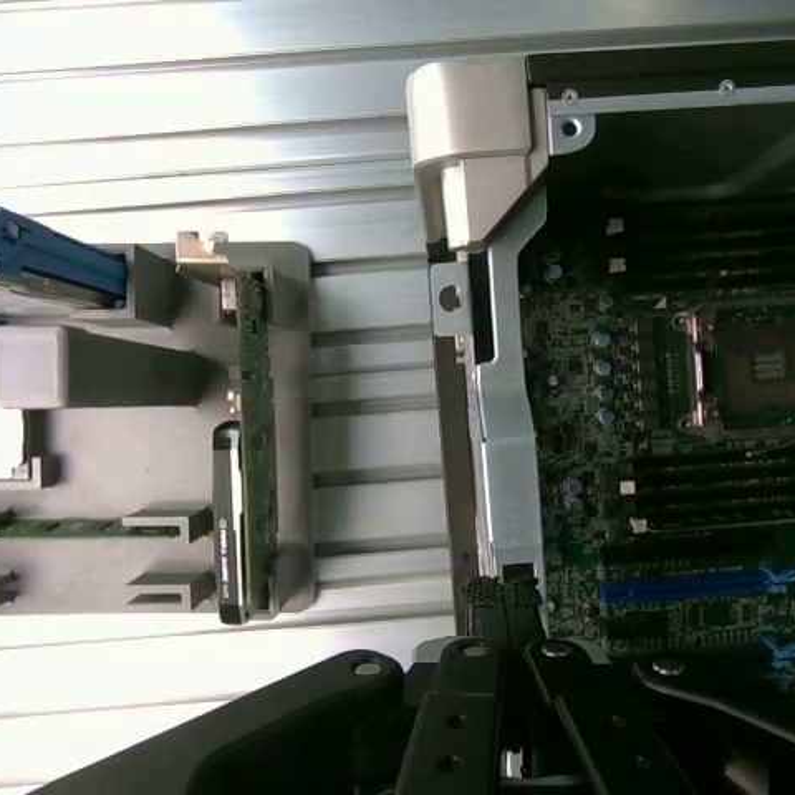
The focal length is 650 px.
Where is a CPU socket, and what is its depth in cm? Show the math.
Position in the image: (767, 376)
Endpoints: (759, 298), (767, 436)
Size in pixels = √((767 − 759)² + (436 − 298)²) = 138 px
Physical size ≈ 7.5 cm
Depth = focal length × physical size ÷ size in pixels = 650 × 7.5 ÷ 138 = 35.3 cm
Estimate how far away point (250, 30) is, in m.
0.366
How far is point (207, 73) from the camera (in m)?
0.366
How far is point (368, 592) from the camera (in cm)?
37.1
